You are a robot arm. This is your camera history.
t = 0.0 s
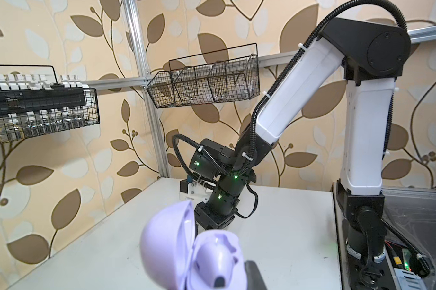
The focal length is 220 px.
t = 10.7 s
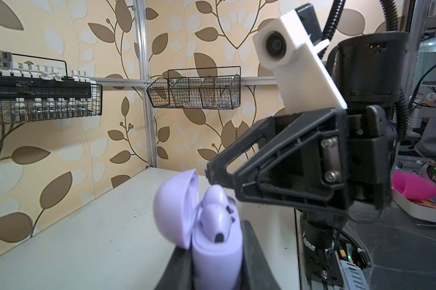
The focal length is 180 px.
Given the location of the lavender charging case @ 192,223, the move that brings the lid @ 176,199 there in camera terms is 7 mm to the right, 10 mm down and 0 mm forward.
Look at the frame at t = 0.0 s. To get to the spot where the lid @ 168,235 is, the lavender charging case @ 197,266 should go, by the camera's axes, 11 mm to the left, 12 mm up and 2 mm back.
